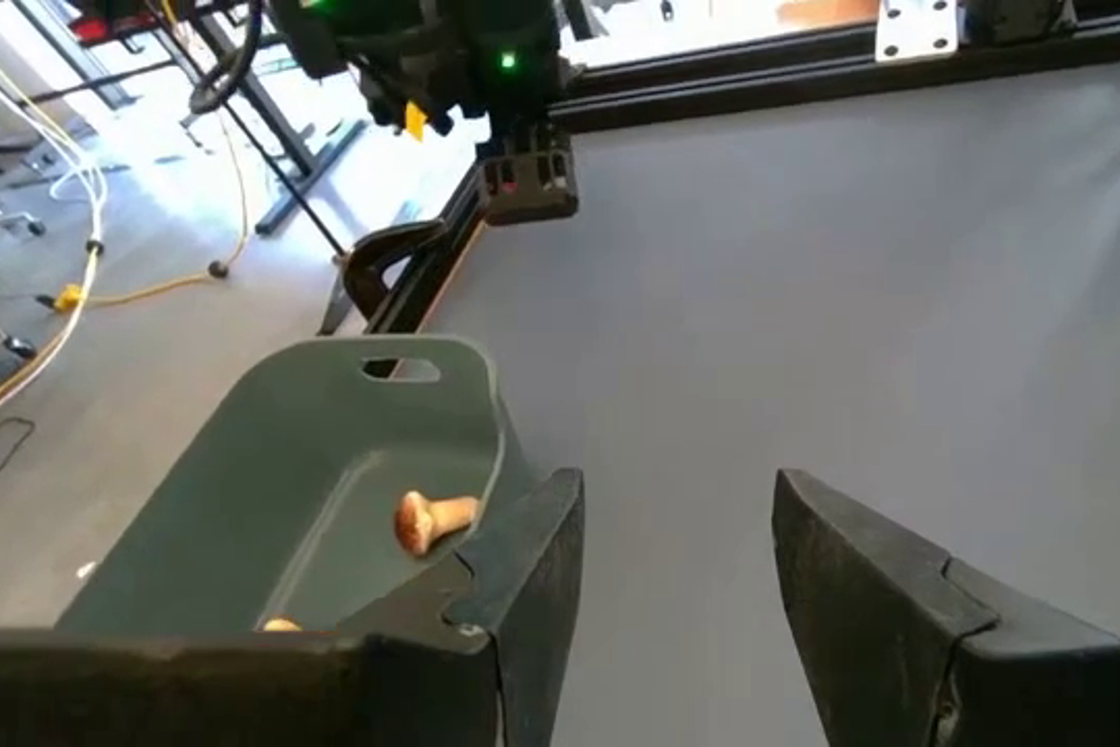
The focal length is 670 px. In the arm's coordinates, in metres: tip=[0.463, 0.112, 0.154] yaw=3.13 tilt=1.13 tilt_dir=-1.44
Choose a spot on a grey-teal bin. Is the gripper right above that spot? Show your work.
Grey-teal bin: pixel (310, 488)
Spot straight below the gripper: below the picture
Offset right in the picture ≈ -0.220 m
Offset up in the picture ≈ 0.131 m
Picture right, in the arm's axes = (cos(yaw), sin(yaw)) = (cos(3.13), sin(3.13)) = (-1.000, 0.012)
Picture up, in the arm's axes = (-sin(yaw), cos(yaw)) = (-0.012, -1.000)
Move = offset right · picture right + offset up · picture up = -0.220 · (-1.000, 0.012) + 0.131 · (-0.012, -1.000) = (0.218, -0.134) m
Goal = tip + move = (0.463, 0.112) + (0.218, -0.134) = (0.681, -0.022) m
Length of the move = √(0.218² + (-0.134)²) = 0.256 m
Lined up (within 0.02 m)? 0.256 ≥ 0.02, so no
